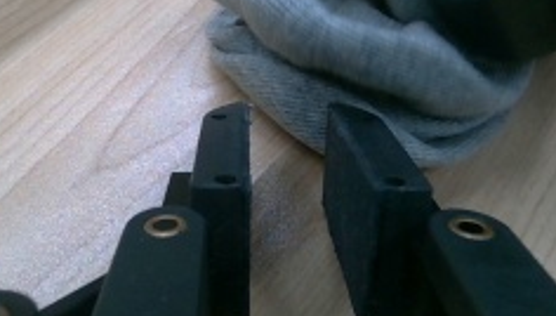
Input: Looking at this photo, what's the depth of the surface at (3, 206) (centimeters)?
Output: approximately 10.8 cm
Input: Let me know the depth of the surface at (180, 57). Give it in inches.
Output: approximately 5.1 in
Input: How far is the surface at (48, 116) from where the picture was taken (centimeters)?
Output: approximately 11.9 cm
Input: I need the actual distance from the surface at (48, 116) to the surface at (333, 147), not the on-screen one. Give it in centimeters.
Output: approximately 7.2 cm
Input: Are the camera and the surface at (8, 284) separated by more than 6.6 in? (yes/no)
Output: no
